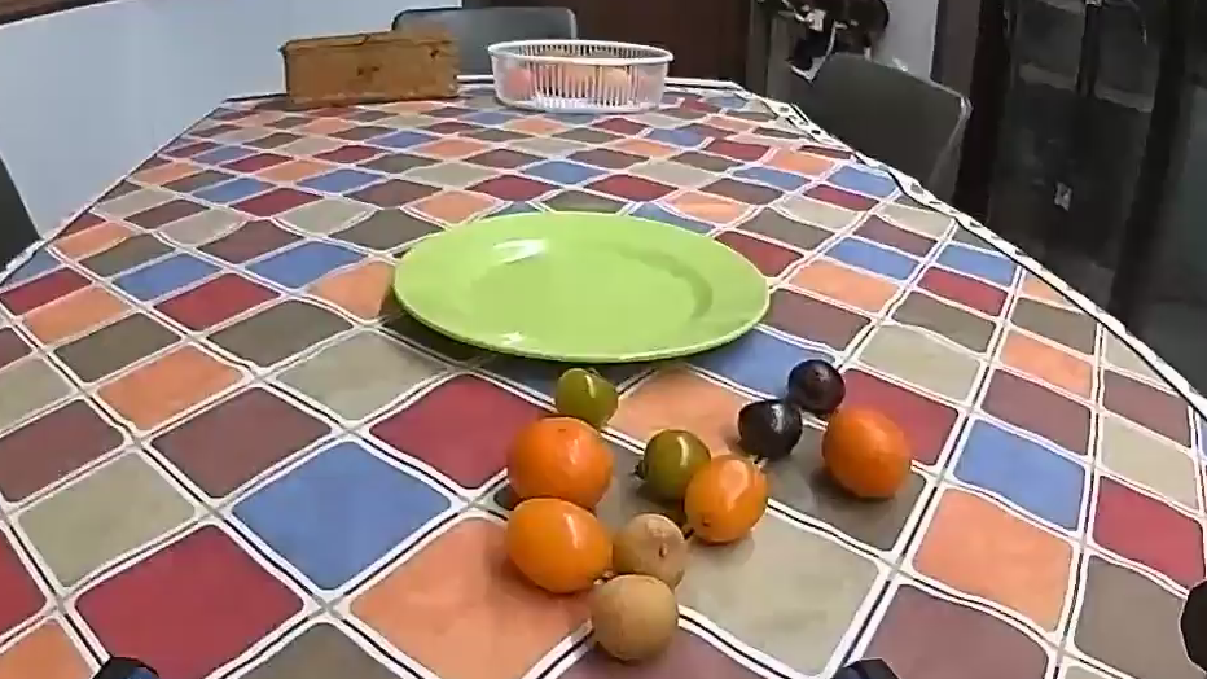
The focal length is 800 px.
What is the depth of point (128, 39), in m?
1.73
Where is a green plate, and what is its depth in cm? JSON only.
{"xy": [543, 285], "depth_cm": 47.6}
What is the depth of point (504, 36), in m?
1.37
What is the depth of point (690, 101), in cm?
107.4
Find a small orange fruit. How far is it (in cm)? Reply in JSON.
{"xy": [867, 455], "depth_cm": 29.6}
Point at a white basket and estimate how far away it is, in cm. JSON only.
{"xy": [557, 75], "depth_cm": 96.5}
